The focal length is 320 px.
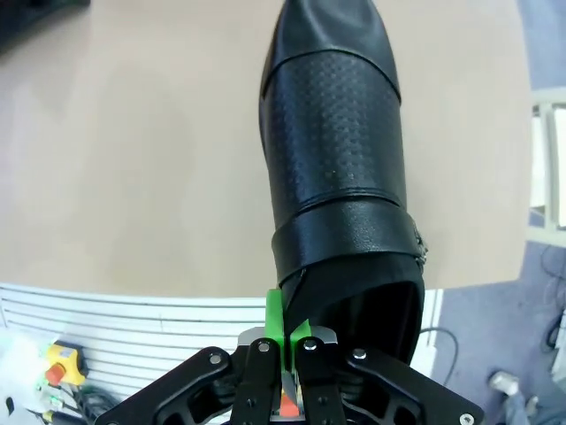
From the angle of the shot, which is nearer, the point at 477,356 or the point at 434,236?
the point at 434,236

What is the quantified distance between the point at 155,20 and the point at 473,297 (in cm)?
161.0

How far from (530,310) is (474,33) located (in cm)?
171.0

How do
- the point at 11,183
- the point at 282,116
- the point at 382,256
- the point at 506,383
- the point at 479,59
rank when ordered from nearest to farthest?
the point at 382,256 → the point at 282,116 → the point at 479,59 → the point at 11,183 → the point at 506,383

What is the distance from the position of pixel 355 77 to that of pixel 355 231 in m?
0.07

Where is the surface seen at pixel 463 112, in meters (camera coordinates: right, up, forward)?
(0.237, 0.138, 0.357)

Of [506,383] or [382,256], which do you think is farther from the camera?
[506,383]

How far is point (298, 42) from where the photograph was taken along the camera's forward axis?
12.8 cm

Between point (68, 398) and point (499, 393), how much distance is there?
219.5 centimetres

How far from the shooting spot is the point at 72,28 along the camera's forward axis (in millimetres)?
328

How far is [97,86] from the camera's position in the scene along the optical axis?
1.139ft

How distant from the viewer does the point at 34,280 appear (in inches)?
15.66

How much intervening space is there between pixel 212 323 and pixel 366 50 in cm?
53.1

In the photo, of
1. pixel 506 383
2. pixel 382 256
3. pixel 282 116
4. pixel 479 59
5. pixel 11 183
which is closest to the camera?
pixel 382 256

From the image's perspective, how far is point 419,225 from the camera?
0.39m

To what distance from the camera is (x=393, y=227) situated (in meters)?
0.11

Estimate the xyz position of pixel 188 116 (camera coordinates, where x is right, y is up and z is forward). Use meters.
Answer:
(-0.111, 0.121, 0.358)

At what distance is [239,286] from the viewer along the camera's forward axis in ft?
1.31

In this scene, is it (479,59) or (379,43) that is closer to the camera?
(379,43)

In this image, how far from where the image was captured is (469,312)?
4.431 feet

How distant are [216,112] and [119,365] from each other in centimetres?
56.6

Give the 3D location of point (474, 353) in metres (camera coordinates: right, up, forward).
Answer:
(1.036, -0.728, 1.402)

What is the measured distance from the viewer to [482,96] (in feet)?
1.16
